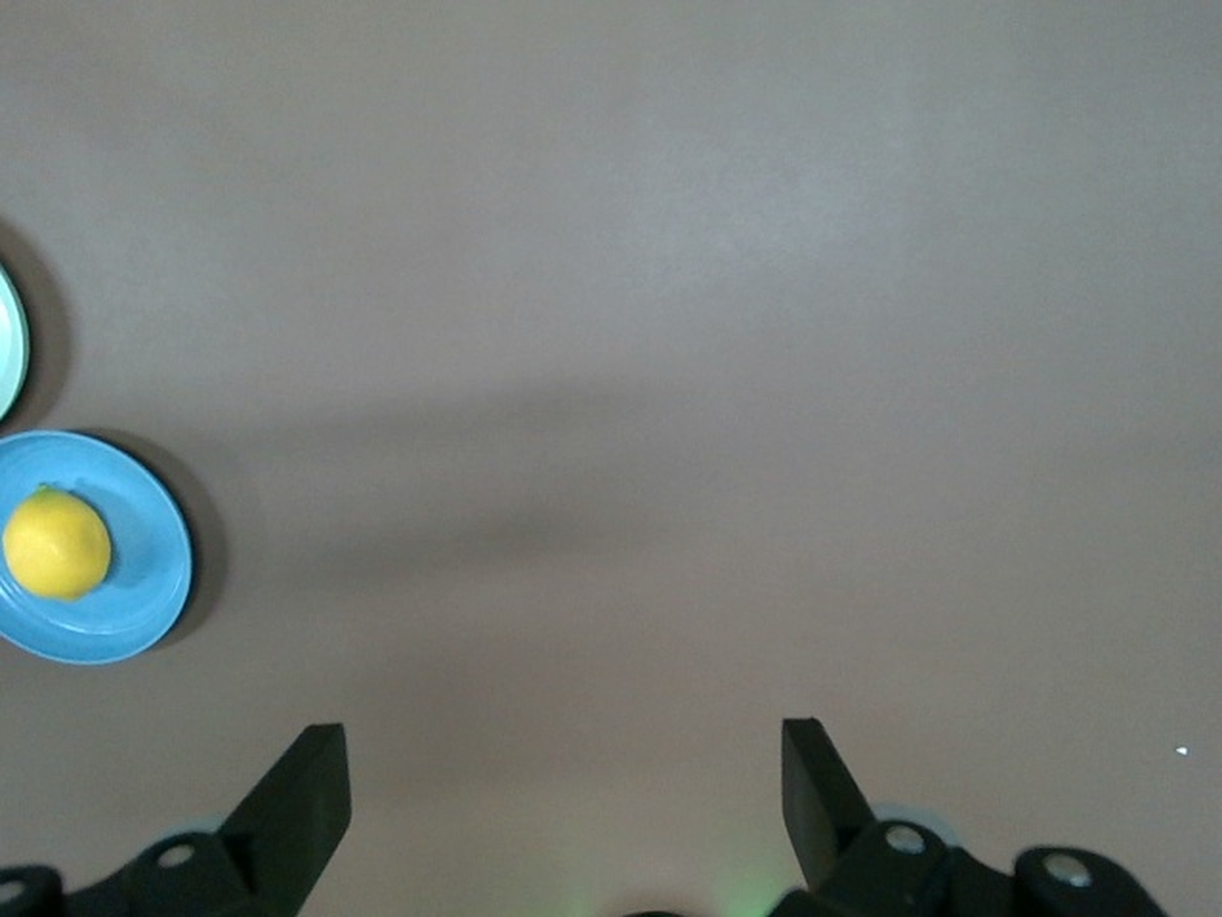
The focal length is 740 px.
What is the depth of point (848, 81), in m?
0.52
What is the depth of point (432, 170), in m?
0.54
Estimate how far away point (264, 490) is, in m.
0.60
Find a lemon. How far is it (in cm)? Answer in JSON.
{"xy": [58, 545], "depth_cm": 55.6}
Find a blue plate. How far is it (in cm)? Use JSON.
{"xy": [147, 574], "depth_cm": 60.9}
